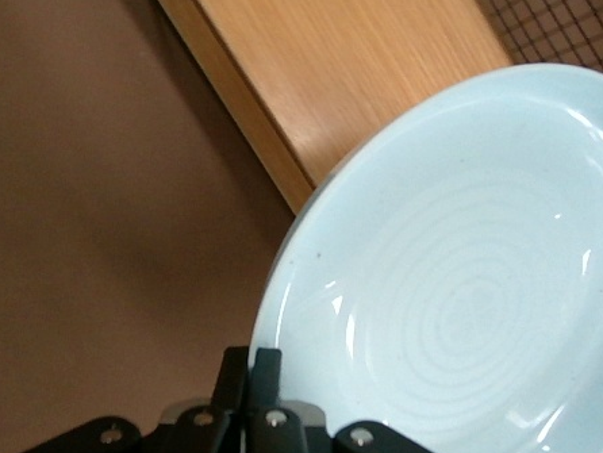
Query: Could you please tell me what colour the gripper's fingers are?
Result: The gripper's fingers are black.
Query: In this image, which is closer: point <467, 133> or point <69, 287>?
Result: point <467, 133>
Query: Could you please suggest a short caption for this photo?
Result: Gripper holding a dish by its rim
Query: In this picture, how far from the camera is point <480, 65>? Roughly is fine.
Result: 32 centimetres
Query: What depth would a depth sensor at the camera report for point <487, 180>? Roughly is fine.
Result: 18 centimetres
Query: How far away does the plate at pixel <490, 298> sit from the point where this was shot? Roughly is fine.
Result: 20 centimetres
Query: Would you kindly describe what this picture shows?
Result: A black gripper is at the rim of a glossy, pale round plate, with a light wooden surface and a plain brown area behind it.
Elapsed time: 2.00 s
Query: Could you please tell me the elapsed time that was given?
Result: 2.00 s
